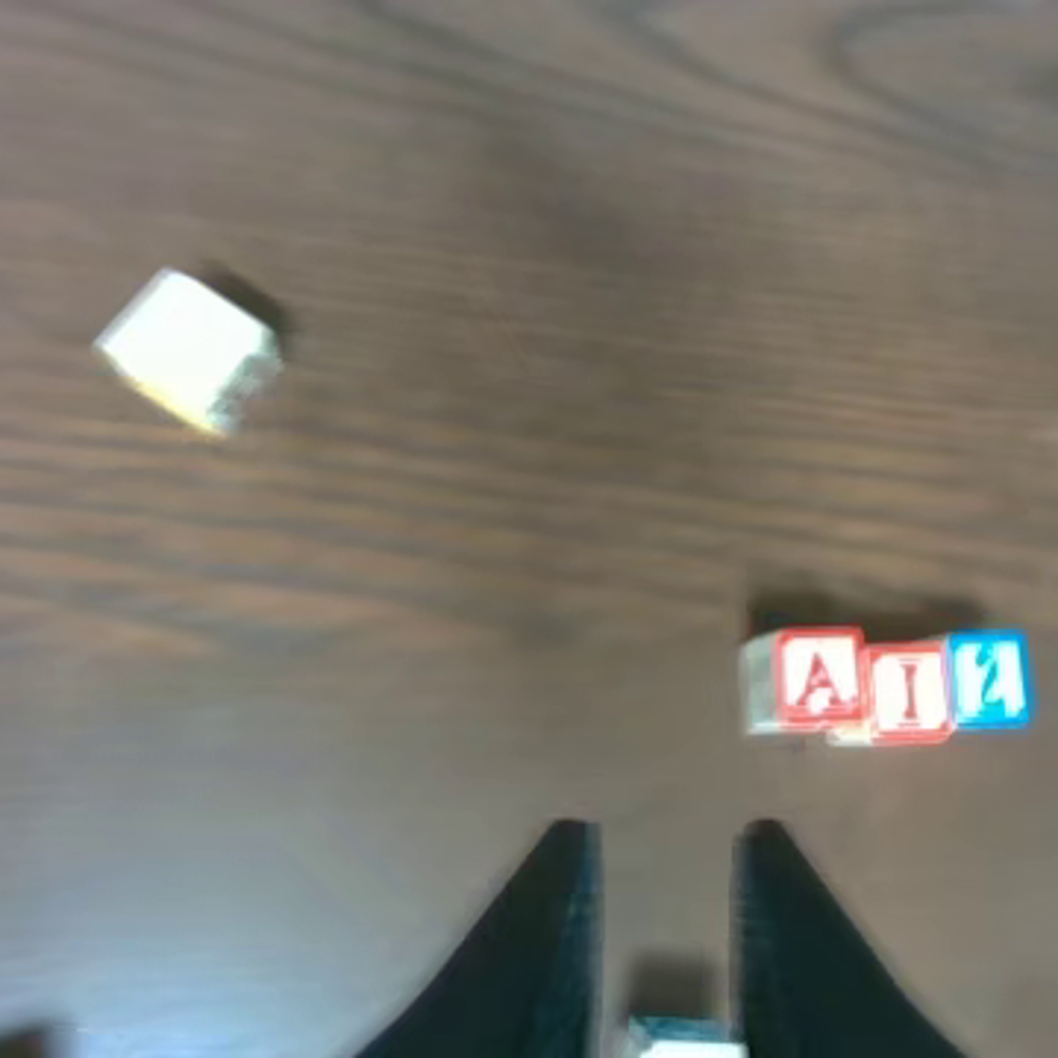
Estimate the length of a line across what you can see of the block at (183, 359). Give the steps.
True size: about 3.5 cm
Endpoints: (153, 398), (227, 303)
Size in pixels = sqrt((227 - 153)^2 + (398 - 303)^2) = 120 px
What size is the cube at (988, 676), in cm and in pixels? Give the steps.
True size: about 3.1 cm
Endpoints: (988, 633), (988, 727)
Size in pixels = 727 - 633 = 94 px
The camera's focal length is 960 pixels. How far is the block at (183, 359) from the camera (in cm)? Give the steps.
Distance = focal length * true size / size in pixels = 960 * 3.5 / 120 = 28.0 cm
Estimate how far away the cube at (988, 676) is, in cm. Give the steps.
Distance = focal length * true size / size in pixels = 960 * 3.1 / 94 = 31.7 cm
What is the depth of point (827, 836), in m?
0.321
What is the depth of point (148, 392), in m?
0.291
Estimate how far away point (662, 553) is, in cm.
32.6
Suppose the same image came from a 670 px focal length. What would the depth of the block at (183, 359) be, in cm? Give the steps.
Distance = focal length * true size / size in pixels = 670 * 3.5 / 120 = 19.5 cm
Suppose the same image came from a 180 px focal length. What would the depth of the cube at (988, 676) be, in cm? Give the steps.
Distance = focal length * true size / size in pixels = 180 * 3.1 / 94 = 5.9 cm
